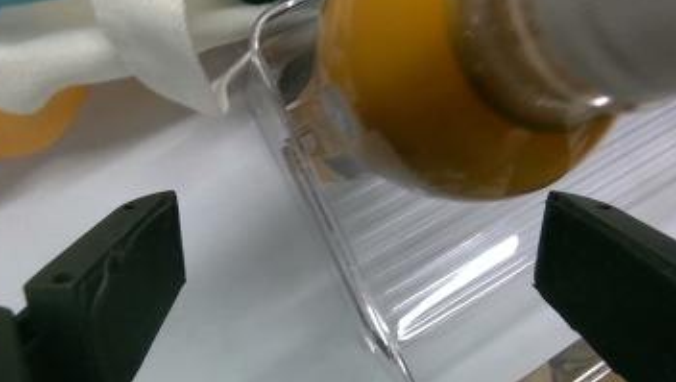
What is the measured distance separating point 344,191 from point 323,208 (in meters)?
0.01

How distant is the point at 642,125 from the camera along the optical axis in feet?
0.82

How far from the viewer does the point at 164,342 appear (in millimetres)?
187

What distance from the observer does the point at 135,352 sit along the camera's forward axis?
0.238 feet

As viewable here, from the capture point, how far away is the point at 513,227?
232 mm

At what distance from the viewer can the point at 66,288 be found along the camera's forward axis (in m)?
0.06

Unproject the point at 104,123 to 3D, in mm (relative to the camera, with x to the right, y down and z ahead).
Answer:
(-100, -29, 173)

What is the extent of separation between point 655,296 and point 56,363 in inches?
3.68

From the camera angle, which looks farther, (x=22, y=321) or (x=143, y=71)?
(x=143, y=71)

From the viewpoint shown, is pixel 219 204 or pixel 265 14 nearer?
pixel 265 14

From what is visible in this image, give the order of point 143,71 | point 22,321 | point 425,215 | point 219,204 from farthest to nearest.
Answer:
point 425,215
point 219,204
point 143,71
point 22,321

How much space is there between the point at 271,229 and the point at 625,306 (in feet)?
0.48

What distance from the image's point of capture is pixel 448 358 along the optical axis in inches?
9.02

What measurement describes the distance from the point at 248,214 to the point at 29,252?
93mm

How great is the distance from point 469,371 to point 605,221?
0.595ft

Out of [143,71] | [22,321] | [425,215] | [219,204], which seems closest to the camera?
[22,321]

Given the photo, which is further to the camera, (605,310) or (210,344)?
(210,344)

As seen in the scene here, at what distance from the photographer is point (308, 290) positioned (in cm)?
20.4

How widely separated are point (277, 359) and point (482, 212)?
0.13 m

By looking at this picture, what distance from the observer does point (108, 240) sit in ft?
0.23

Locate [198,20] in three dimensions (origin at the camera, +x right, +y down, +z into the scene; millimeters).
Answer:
(-42, -52, 124)

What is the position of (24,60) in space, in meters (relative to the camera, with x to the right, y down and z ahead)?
(-0.079, -0.033, 0.100)

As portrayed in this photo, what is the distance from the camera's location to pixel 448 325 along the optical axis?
0.745 ft
